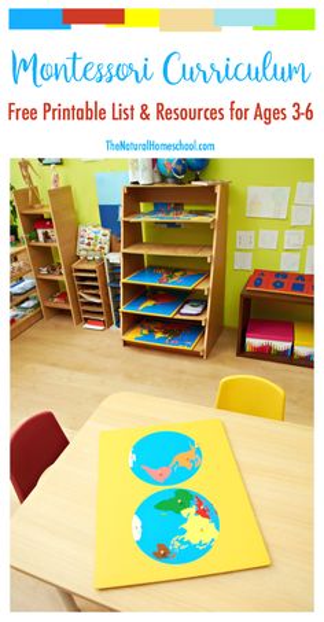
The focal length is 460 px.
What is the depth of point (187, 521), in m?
1.392
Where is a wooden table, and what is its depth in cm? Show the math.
Location: (267, 484)
Edges: (14, 519), (310, 514)
Apparent size = √((310 − 14)² + (519 − 514)²) = 296 px
Real size ≈ 91.5 cm
Distance = focal length × real size / apparent size = 460 × 91.5 / 296 = 142.2 cm
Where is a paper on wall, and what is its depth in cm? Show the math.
Location: (267, 202)
Edges: (247, 203), (288, 198)
Apparent size = √((288 − 247)² + (203 − 198)²) = 41 px
Real size ≈ 27.6 cm
Distance = focal length × real size / apparent size = 460 × 27.6 / 41 = 309.7 cm
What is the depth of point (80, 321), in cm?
383.9
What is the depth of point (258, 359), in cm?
317.2
